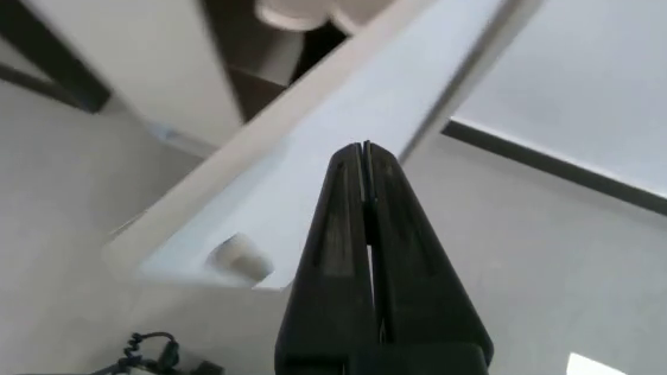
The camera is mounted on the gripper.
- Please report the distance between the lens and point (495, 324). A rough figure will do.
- About 79 centimeters from the camera.
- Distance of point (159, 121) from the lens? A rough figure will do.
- Approximately 91 centimeters.
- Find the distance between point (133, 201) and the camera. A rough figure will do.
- Estimated at 90 centimeters.
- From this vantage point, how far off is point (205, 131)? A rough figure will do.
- 84 centimeters from the camera.
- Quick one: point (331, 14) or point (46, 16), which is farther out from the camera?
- It's point (46, 16).
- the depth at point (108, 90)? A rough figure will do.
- The camera is 94 centimeters from point (108, 90).
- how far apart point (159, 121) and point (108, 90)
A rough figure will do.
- About 16 centimeters, straight-line.
